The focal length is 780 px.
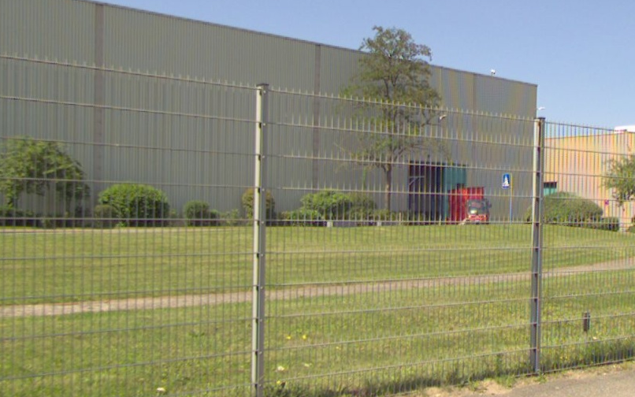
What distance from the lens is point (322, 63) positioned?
178 feet

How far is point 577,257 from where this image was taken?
19866 mm

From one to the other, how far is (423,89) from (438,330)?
140 ft

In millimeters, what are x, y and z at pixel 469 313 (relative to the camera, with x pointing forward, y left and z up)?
(8403, -1668, -1203)

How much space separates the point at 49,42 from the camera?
4392cm

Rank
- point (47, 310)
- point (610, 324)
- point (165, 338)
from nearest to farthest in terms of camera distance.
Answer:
point (165, 338) → point (610, 324) → point (47, 310)

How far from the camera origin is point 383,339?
7202 mm

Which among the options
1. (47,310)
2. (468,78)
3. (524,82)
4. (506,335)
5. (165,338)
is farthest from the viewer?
(524,82)

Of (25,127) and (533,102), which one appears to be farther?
(533,102)

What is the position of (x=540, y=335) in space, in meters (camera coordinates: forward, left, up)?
(7.38, -2.17, -1.27)

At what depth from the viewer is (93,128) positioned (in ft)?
148

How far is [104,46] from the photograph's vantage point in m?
45.6

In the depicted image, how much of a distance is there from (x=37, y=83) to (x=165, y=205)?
9097 millimetres

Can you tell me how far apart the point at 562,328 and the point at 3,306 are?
21.6 feet

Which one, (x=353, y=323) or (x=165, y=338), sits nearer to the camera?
(x=165, y=338)

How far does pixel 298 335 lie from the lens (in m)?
7.22

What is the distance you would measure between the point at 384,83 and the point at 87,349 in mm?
47181

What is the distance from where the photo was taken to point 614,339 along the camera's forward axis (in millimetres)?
7050

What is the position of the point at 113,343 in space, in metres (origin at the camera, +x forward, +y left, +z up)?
(6.57, 1.65, -1.15)

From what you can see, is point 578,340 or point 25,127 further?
point 25,127

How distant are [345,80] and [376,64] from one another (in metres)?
5.51

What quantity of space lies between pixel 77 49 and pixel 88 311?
38.8m

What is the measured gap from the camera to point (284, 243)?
62.4 feet
